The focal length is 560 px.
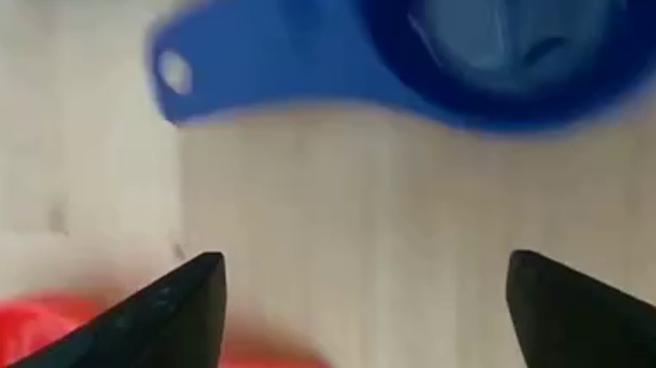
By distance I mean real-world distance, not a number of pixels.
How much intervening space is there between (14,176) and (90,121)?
4.0cm

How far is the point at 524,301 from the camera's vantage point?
103mm

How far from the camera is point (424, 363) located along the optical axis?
0.17m

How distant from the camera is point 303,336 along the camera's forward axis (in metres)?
0.18

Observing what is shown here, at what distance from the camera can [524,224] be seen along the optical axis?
0.538ft

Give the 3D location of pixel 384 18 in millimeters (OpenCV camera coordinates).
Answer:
(17, -49, 165)

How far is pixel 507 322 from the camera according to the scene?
168mm

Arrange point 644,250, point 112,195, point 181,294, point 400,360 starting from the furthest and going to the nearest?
point 112,195
point 400,360
point 644,250
point 181,294

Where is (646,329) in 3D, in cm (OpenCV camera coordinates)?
(4.1, 1.9, 7.2)

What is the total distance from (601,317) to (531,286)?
0.070 ft

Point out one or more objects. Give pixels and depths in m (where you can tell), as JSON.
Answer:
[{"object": "red cup", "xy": [16, 346]}, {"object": "dark blue cup", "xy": [522, 0], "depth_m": 0.158}]

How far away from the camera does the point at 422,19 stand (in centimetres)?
16.5

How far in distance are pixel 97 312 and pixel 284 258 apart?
7.2 centimetres

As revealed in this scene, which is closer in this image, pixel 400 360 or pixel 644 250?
pixel 644 250

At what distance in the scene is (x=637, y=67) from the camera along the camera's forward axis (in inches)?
5.85

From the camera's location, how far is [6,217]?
21.1 centimetres

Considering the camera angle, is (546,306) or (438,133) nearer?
(546,306)

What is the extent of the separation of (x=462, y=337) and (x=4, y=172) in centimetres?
17.6
